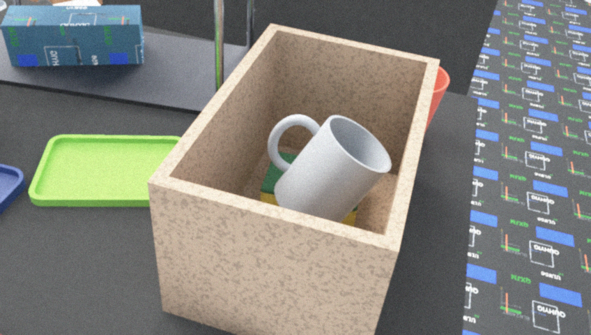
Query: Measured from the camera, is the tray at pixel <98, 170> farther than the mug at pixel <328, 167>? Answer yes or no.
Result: yes
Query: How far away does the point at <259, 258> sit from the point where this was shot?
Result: 455 millimetres
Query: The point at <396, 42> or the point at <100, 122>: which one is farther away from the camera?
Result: the point at <396, 42>
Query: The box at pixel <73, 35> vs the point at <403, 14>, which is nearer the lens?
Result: the box at pixel <73, 35>
